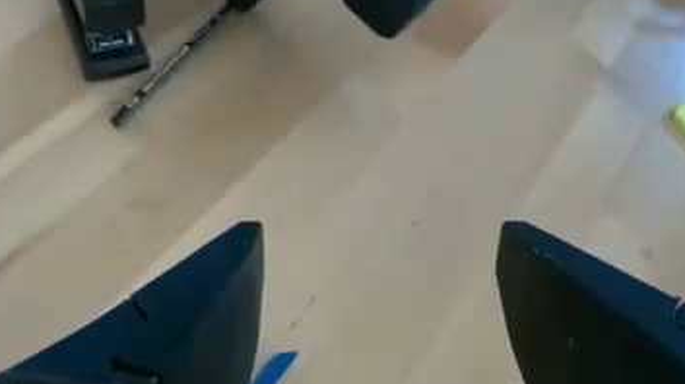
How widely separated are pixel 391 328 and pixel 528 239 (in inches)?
10.42

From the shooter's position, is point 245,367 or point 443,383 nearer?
point 245,367

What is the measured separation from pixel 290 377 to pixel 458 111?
0.686 ft

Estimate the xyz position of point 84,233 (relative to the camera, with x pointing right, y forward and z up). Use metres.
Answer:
(-0.130, 0.313, -0.021)

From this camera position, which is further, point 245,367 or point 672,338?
point 245,367

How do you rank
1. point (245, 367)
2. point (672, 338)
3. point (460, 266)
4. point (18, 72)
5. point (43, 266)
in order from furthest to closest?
point (460, 266) → point (18, 72) → point (43, 266) → point (245, 367) → point (672, 338)

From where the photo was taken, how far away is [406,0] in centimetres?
32.6

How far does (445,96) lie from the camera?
1.401 ft

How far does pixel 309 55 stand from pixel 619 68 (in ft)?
0.862

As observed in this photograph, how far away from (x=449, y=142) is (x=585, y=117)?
12.3 centimetres

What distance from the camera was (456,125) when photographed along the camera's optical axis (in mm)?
422

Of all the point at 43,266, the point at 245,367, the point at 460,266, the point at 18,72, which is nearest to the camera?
the point at 245,367

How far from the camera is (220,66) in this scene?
0.374m

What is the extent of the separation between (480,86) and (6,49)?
0.301 metres

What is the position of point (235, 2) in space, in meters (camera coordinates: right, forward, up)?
(-0.068, 0.388, 0.120)

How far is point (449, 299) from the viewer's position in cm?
37.2

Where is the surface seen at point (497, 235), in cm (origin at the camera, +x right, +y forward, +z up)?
(9.7, 40.0, -2.7)

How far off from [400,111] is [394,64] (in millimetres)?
36

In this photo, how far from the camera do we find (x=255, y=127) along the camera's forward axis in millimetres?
369

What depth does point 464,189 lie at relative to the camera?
405mm

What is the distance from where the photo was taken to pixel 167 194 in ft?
1.100

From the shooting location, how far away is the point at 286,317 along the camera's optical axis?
0.334 meters
